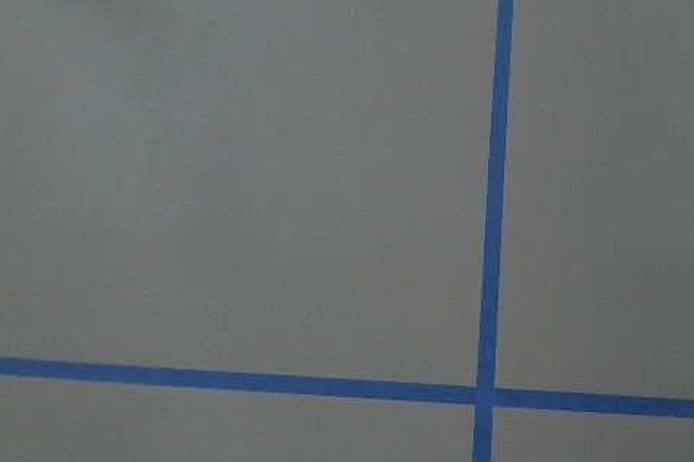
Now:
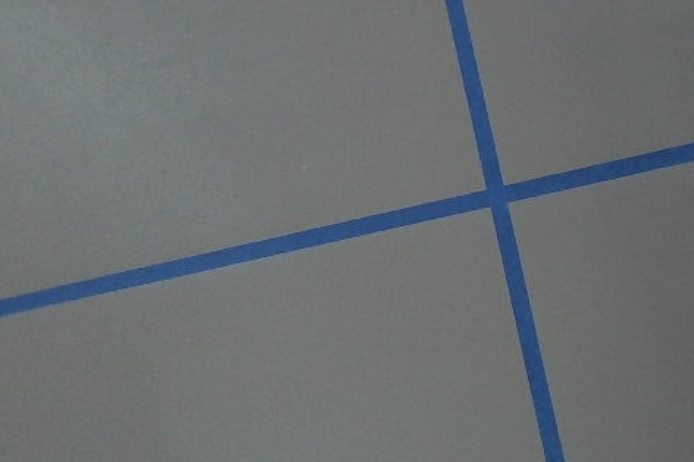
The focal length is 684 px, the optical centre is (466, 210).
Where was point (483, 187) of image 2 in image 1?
[473, 383]
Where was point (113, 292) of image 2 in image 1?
[82, 381]
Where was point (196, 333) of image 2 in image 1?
[147, 448]
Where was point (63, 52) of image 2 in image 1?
[118, 136]
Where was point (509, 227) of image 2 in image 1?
[488, 432]
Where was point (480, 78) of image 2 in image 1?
[499, 274]
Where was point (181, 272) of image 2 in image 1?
[154, 382]
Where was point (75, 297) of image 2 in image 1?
[43, 376]
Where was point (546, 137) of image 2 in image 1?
[547, 351]
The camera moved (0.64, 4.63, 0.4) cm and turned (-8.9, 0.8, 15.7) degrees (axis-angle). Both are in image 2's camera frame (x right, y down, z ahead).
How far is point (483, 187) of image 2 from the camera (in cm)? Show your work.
In image 1: (473, 383)
Lens distortion: small
Without the rotation = (473, 383) rotated by (8.9, -0.8, -15.7) degrees = (495, 268)
Disparity in y = 268 - 187 = 81 px
Pixels from centre = 268 - 210 = 58 px
Depth = (focal length × move down - pixels from centre × move ahead) / disparity = (684 × 4.63 - 58 × 0.4) / 81 = (3166.92 - 23.2) / 81 = 3143.72 / 81 = 38.8 cm
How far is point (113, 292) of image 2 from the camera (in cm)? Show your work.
In image 1: (82, 381)
Lens distortion: small
Without the rotation = (82, 381) rotated by (8.9, -0.8, -15.7) degrees = (129, 368)
Disparity in y = 368 - 292 = 76 px
Pixels from centre = 368 - 210 = 158 px
Depth = (focal length × move down - pixels from centre × move ahead) / disparity = (684 × 4.63 - 158 × 0.4) / 76 = (3166.92 - 63.2) / 76 = 3103.72 / 76 = 40.8 cm
